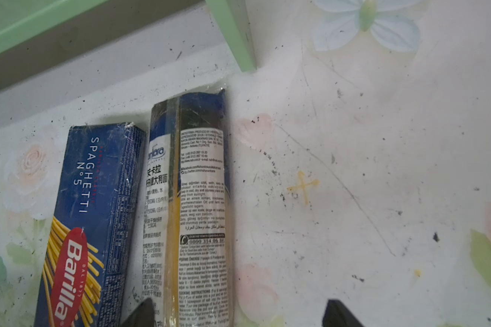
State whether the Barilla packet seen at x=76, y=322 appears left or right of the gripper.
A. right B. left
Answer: B
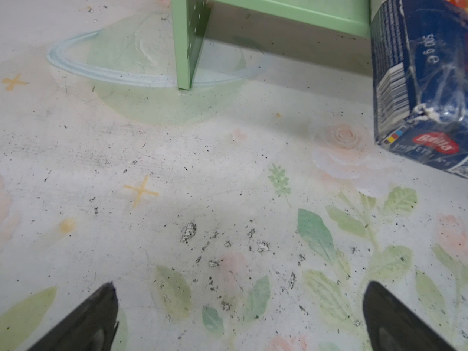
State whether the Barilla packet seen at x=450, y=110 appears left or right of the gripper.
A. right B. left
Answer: A
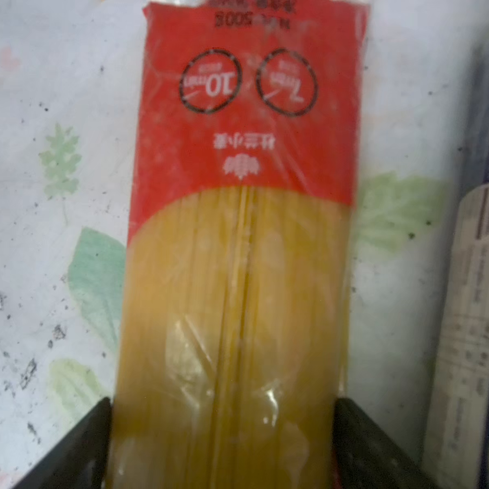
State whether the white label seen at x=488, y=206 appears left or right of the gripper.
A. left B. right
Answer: B
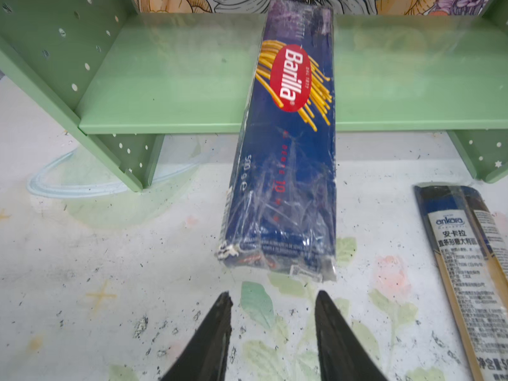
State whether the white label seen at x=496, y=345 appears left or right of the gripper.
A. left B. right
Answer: B
